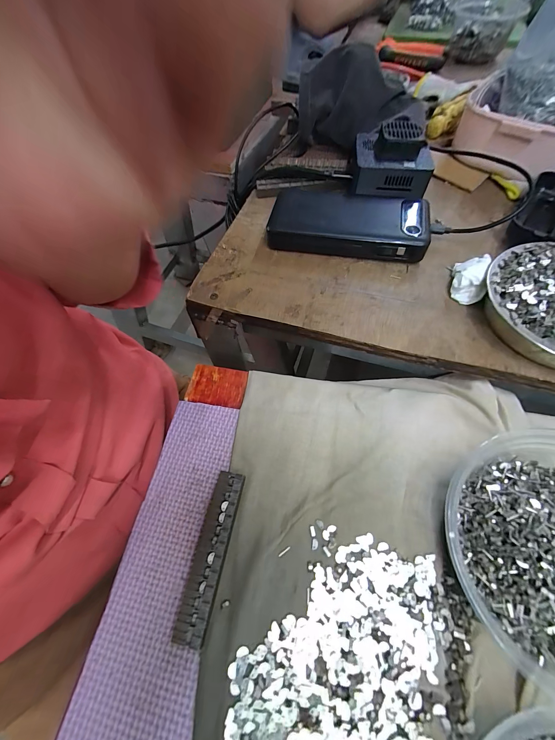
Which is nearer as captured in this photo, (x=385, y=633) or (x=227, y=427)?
(x=385, y=633)

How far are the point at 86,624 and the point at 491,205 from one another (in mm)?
591

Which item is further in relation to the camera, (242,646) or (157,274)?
(157,274)

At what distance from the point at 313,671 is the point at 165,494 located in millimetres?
140

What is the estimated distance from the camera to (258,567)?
19.0 cm

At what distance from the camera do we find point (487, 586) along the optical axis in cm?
16.4

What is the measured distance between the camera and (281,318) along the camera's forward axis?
10.15 inches

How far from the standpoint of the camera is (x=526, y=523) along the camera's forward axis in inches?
6.55

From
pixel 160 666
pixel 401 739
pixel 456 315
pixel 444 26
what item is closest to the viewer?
pixel 401 739

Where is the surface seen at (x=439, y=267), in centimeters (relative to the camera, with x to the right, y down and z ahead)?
(15.6, -9.9, 27.8)

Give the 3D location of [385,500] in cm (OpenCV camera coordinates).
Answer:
(7.7, 9.3, 20.6)

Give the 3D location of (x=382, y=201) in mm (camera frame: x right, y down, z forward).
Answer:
(105, -169, 291)

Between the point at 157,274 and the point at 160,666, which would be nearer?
the point at 160,666

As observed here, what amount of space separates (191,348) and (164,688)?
849 mm

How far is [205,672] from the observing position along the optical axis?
0.166m

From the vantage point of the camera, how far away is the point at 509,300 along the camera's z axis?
0.220 metres

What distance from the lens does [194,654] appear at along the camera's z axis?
172 mm

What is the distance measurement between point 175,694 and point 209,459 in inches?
5.12

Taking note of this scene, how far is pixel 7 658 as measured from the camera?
0.235 metres

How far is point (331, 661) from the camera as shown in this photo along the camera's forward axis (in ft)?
0.537

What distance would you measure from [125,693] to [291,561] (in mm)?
116

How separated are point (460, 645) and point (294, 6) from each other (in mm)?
1051

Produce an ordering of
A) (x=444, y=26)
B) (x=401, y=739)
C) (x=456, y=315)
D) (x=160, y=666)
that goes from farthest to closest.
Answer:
(x=444, y=26), (x=456, y=315), (x=160, y=666), (x=401, y=739)
